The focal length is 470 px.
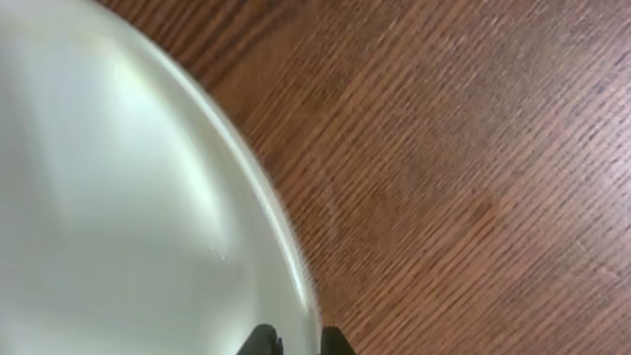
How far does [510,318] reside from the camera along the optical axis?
14.9 cm

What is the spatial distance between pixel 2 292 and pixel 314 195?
96mm

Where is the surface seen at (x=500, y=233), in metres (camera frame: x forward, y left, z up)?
(0.144, -0.056, -0.017)

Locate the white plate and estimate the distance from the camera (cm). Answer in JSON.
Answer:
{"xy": [39, 208], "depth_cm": 12.2}

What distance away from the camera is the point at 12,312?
0.132m

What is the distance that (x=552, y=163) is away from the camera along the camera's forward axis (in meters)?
0.138

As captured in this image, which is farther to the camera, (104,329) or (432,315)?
(432,315)

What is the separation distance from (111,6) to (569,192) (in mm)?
148

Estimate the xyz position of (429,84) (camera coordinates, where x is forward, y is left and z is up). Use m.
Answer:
(0.137, -0.033, 0.027)

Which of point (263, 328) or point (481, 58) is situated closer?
point (263, 328)

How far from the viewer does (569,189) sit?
0.139m

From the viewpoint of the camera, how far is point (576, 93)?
133 millimetres

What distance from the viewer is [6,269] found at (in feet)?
0.426

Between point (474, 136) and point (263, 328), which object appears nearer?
point (263, 328)

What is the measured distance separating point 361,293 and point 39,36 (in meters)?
0.116

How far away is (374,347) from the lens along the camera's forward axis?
15.6 centimetres

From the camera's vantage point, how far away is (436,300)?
151 millimetres

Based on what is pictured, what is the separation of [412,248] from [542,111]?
5.5 centimetres
